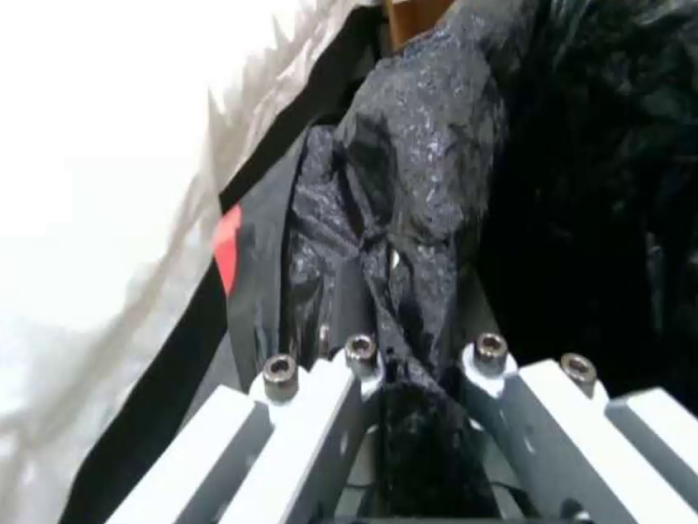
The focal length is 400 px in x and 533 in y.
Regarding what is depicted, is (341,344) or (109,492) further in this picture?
(109,492)

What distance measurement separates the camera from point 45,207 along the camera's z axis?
24.5 cm

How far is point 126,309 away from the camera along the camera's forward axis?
0.298m

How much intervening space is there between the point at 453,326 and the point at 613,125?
5.02 inches

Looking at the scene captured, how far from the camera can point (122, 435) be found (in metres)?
0.335

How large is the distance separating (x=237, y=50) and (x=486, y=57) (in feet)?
1.196

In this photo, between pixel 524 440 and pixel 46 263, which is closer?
pixel 524 440

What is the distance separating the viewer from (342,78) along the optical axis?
2.976 feet

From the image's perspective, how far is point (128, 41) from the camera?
30.1 cm

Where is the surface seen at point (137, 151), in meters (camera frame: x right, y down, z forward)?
(-0.155, -0.061, 0.299)

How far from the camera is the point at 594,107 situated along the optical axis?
6.67 inches

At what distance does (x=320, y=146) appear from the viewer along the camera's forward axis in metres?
0.138

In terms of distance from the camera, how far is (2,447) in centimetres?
23.0

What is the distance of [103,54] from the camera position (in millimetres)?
284

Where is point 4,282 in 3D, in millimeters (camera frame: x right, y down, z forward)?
(-191, 8, 227)

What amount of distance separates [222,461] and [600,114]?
18.0 cm

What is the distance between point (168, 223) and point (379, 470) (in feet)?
0.922

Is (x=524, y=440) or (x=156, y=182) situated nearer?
(x=524, y=440)

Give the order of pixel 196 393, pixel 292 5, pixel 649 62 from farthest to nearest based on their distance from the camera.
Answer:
pixel 292 5
pixel 196 393
pixel 649 62

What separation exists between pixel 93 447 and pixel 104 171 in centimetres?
15.4

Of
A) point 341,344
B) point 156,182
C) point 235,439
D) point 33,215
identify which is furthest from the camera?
point 156,182

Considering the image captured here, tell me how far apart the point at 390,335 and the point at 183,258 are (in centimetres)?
29.5

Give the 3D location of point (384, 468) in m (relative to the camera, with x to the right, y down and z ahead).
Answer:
(0.009, 0.038, 0.098)
